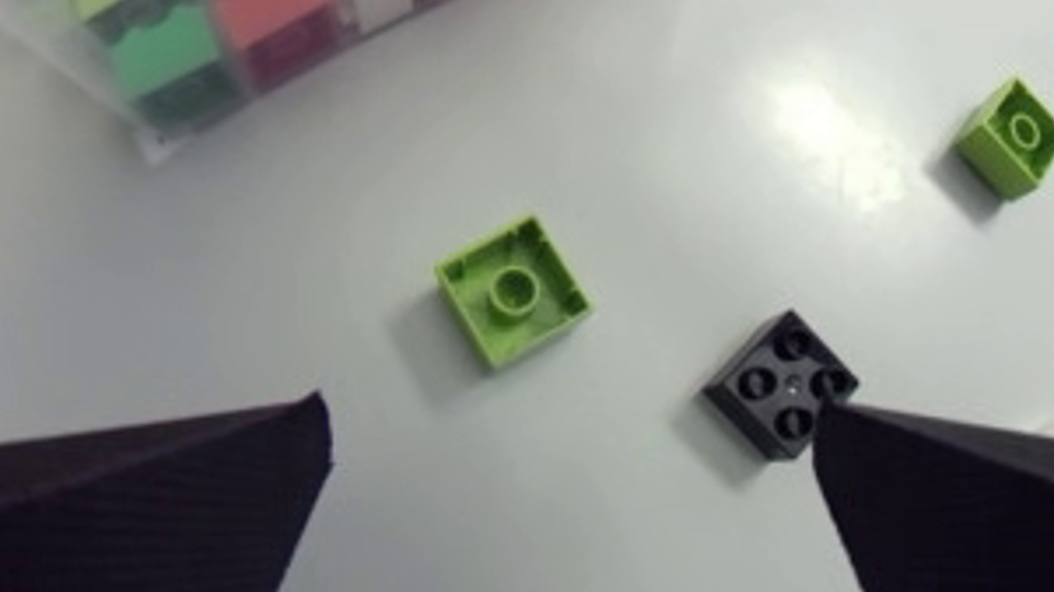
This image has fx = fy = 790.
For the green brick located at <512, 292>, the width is 3.3 centimeters.
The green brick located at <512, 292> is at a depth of 22.1 centimeters.
